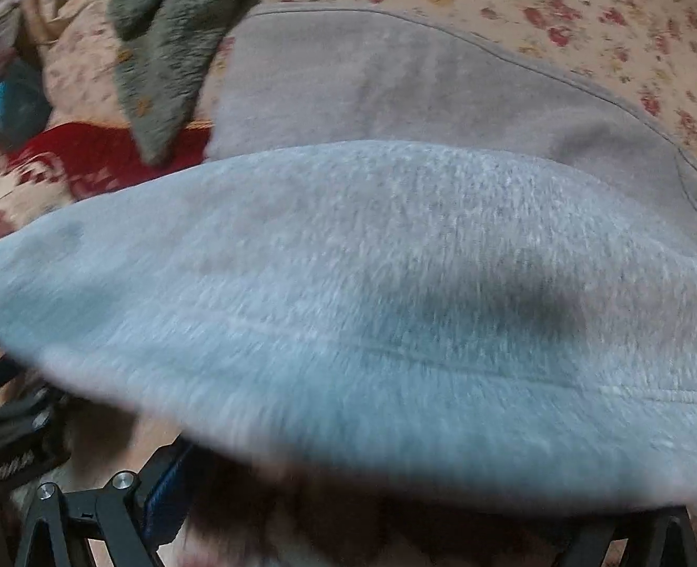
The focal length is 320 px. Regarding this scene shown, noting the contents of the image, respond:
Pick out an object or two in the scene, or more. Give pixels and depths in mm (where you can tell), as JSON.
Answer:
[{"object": "light grey fleece pants", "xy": [361, 297], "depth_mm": 130}, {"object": "green fleece garment", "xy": [171, 33]}]

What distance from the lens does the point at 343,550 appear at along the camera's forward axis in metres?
0.077

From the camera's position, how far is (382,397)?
3.90 inches

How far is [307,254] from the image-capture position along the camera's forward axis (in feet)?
0.472

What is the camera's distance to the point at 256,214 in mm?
154

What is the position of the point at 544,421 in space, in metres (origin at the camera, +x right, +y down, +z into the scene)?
(0.063, 0.043, 0.083)

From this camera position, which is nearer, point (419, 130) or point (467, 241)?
point (467, 241)

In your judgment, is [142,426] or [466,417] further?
[142,426]

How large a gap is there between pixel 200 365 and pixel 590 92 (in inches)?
14.31

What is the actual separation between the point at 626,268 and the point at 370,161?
120 mm

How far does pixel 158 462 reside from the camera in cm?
7.3

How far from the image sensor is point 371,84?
0.208 meters

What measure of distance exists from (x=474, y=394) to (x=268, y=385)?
70mm

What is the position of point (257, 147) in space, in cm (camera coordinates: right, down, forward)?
(-6.8, -10.3, 22.2)

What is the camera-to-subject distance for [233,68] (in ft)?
0.756

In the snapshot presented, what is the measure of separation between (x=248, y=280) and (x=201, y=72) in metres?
0.306

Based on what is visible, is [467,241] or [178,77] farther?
[178,77]

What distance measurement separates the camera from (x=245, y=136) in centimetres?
22.5
